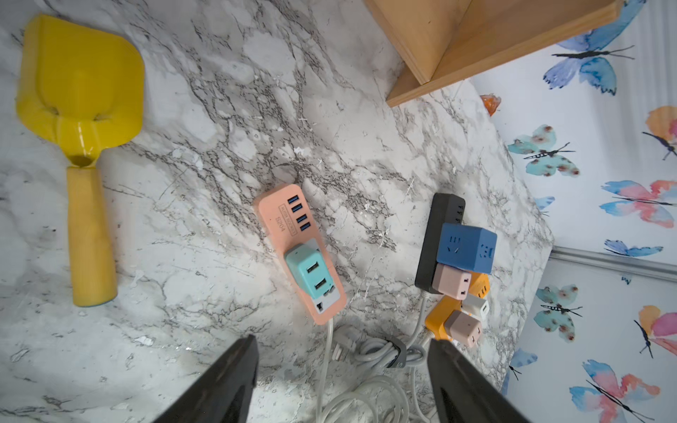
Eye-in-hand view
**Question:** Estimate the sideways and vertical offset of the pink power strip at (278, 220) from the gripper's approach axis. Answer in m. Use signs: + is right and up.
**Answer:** (-0.066, -0.028)

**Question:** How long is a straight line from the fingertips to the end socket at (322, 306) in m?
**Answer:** 0.199

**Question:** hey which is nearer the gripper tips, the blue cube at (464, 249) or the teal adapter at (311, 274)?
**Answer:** teal adapter

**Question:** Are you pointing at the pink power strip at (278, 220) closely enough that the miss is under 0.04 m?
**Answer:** no

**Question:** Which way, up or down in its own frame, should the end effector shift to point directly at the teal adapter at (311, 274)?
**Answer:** down

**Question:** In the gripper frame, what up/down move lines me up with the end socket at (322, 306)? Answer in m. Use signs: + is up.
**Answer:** -0.133

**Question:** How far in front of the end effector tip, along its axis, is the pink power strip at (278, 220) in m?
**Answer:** 0.157

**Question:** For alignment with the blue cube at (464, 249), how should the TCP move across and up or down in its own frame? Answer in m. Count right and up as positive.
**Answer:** (0.178, -0.107)

